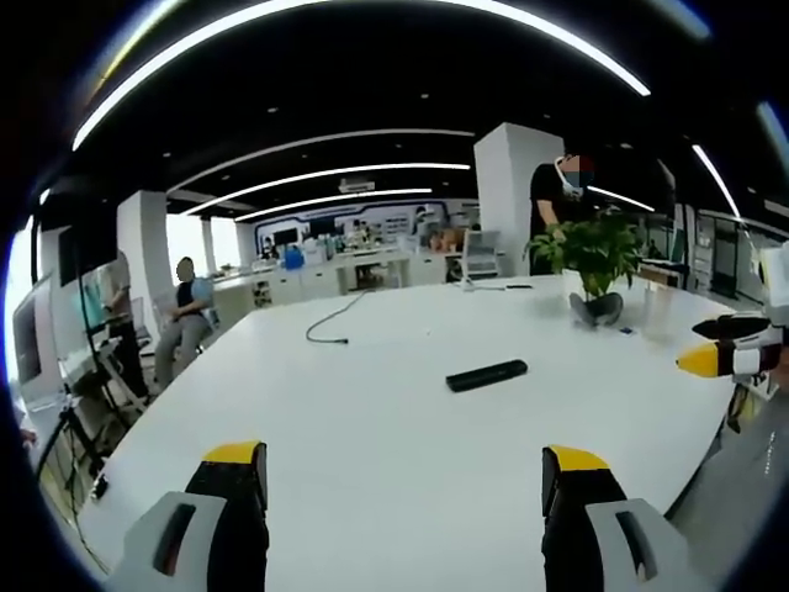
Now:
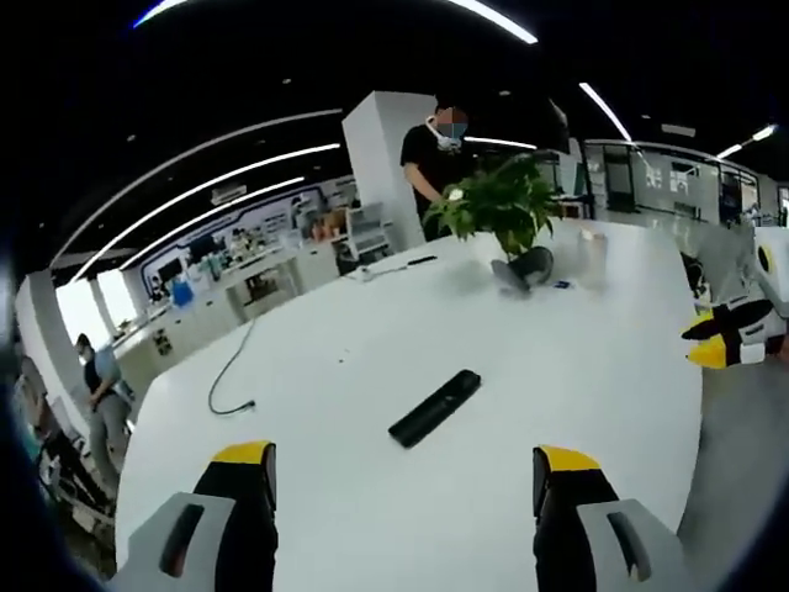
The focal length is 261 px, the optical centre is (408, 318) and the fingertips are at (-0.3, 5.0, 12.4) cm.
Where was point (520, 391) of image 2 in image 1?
[556, 385]
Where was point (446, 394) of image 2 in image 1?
[500, 369]
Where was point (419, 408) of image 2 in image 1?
[476, 371]
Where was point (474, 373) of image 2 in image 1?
[525, 363]
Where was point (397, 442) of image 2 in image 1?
[449, 387]
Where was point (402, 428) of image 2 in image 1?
[457, 379]
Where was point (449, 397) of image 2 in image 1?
[500, 372]
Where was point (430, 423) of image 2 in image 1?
[480, 383]
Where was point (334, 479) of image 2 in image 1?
[391, 396]
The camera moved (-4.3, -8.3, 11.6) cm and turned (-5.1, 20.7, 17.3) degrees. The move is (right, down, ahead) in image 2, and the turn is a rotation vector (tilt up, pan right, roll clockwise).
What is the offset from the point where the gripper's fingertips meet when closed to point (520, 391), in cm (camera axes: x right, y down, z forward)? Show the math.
In image 1: (556, 385)
Lens distortion: too large to triangulate
Depth ≈ 32.9 cm
Right of the camera ≈ 15.6 cm
Down from the camera ≈ 10.1 cm
Offset = (right, down, depth) - fingertips = (15.6, 10.1, 32.9) - (-0.3, 5.0, 12.4) = (15.9, 5.1, 20.5) cm
If I closed now, would that point be between the fingertips? no
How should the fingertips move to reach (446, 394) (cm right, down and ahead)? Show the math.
In image 1: (500, 369)
Lens distortion: small
With the camera's turn undone = (500, 369) rotated by (5.1, -20.7, -17.3) degrees = (410, 329)
Disparity in y = 329 - 394 = -65 px
Pixels from centre = 329 - 318 = 11 px
Depth = (focal length * move down - pixels from centre * move ahead) / disparity = (261 * (-8.3) - 11 * 11.6) / (-65) = (-2166.3 - 127.6) / (-65) = -2293.9 / (-65) = 35.3 cm
Right of the camera ≈ 5.4 cm
Down from the camera ≈ 10.6 cm
Offset = (right, down, depth) - fingertips = (5.4, 10.6, 35.3) - (-0.3, 5.0, 12.4) = (5.7, 5.6, 22.9) cm
If I closed now, would that point be between the fingertips? no
